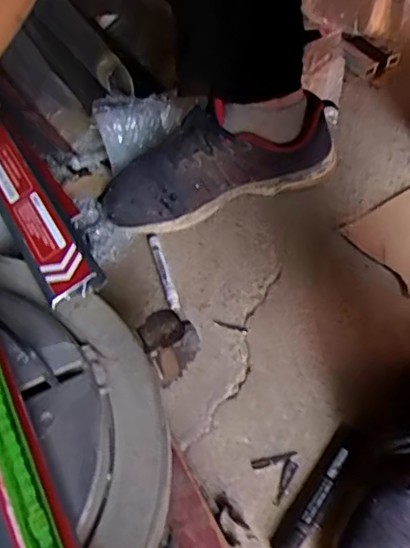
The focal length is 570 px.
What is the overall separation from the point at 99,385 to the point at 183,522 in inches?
4.98

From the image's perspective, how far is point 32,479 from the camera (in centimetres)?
35.5

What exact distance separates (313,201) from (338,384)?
23.7 centimetres

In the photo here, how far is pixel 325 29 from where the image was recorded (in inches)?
32.51

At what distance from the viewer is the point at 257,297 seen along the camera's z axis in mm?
613

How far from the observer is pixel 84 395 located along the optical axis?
0.428 meters

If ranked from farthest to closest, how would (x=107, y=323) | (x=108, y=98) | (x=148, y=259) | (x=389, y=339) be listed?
(x=108, y=98) → (x=148, y=259) → (x=389, y=339) → (x=107, y=323)

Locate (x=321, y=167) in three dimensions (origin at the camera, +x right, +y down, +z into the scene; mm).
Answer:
(136, -125, 680)

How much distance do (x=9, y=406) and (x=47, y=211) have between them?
0.207 meters

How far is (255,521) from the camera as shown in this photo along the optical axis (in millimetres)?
478

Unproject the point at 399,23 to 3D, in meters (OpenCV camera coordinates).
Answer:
(0.274, -0.355, 0.830)

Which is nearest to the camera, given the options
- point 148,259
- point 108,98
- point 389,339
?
point 389,339

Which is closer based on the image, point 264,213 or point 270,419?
point 270,419

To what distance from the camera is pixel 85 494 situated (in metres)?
0.386

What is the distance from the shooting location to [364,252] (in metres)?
0.649

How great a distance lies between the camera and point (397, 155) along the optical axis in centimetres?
73.6

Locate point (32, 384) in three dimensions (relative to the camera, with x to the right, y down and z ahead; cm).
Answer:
(-13.4, 8.6, 43.4)

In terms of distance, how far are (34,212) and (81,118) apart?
0.882 ft

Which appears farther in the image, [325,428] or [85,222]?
[85,222]

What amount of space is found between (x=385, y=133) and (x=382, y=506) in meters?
0.493

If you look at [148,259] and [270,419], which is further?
[148,259]

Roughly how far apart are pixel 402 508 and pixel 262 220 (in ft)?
1.120

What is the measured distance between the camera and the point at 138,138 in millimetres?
688
